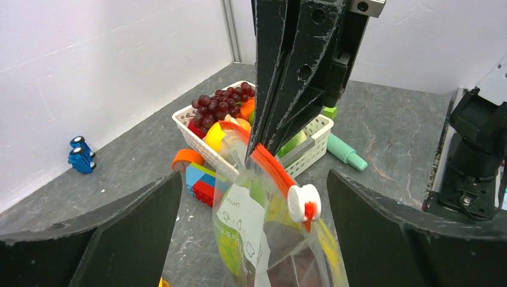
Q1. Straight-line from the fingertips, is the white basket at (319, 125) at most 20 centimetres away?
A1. no

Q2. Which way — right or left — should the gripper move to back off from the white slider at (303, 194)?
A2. left

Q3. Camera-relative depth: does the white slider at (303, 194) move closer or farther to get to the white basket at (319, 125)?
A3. farther

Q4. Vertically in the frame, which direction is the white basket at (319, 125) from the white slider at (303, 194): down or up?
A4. up

